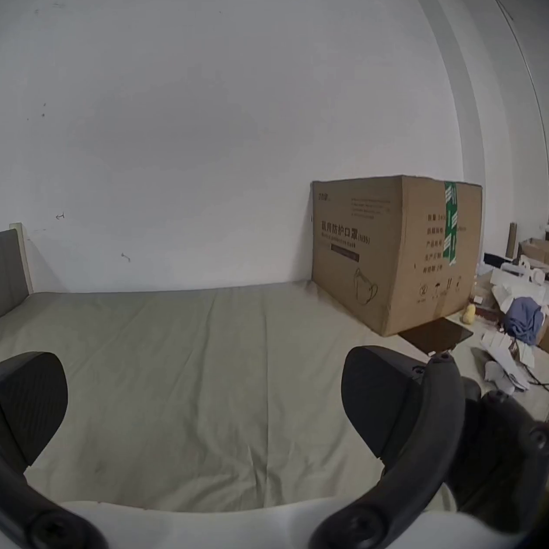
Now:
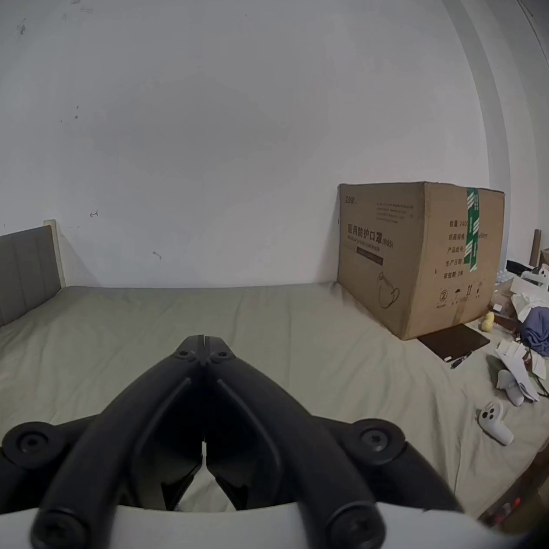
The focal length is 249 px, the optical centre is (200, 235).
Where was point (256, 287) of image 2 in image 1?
[229, 288]
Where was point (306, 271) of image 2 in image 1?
[280, 270]
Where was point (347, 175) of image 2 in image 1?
[320, 173]
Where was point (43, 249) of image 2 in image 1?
[9, 254]
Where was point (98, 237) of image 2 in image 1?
[64, 240]
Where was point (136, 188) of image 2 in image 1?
[103, 188]
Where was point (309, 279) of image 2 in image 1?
[283, 278]
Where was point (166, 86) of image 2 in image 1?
[135, 82]
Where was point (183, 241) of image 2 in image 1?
[152, 243]
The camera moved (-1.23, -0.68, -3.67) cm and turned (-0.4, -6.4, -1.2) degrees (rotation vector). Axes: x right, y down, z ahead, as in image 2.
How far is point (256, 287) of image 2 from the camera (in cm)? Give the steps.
Same point in image 1: (229, 288)
Lens distortion: small
With the camera's turn undone = (229, 288) rotated by (0.4, 6.4, 1.2) degrees = (256, 288)
Shift in y = 288 - 287 = 1 px, too small to triangulate
Depth: about 117.8 cm
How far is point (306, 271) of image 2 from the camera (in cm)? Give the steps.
Same point in image 1: (280, 270)
Lens distortion: too large to triangulate
Depth: about 118.9 cm
